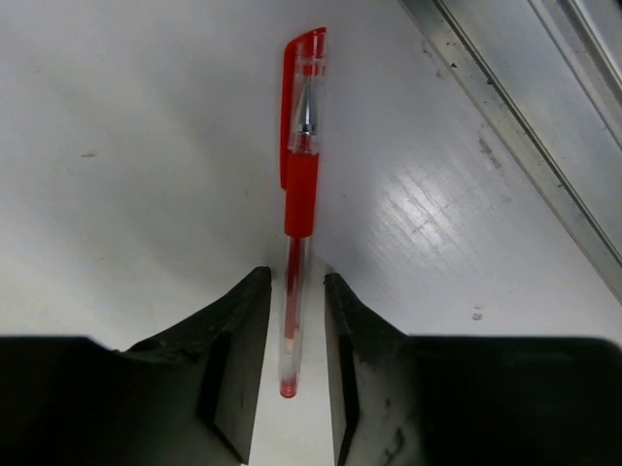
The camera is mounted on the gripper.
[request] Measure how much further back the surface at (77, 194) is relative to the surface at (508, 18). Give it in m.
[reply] 0.035
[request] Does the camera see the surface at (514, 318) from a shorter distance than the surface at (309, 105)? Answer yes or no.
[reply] No
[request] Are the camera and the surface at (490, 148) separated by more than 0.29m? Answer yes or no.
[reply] No
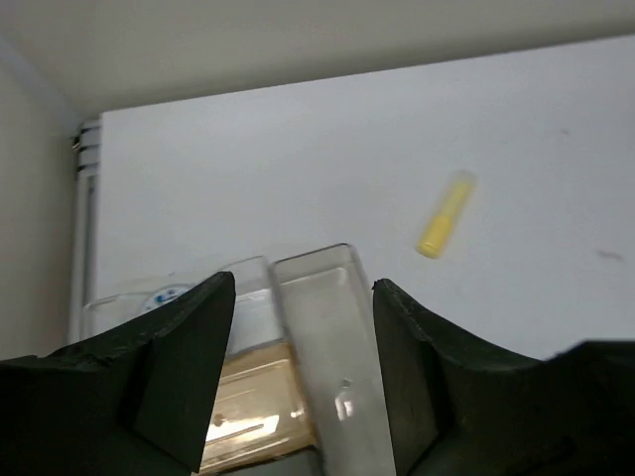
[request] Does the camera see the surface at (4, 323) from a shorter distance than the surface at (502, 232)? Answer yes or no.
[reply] Yes
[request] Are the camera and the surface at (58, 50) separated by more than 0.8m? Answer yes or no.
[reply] No
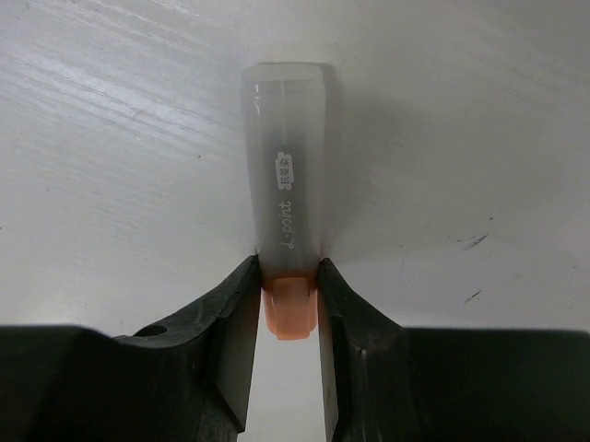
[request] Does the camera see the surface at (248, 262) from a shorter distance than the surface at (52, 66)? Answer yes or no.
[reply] No
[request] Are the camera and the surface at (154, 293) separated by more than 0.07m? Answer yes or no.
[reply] Yes
